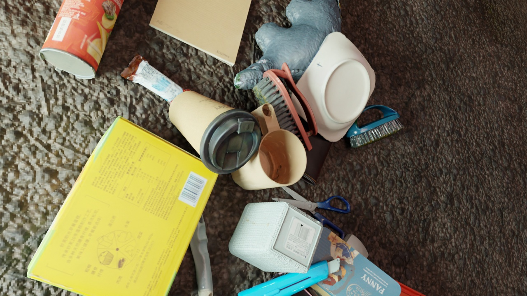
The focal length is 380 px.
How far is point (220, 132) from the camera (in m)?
0.48
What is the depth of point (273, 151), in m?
0.55
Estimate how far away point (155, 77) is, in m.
0.55
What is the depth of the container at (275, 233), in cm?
56.9
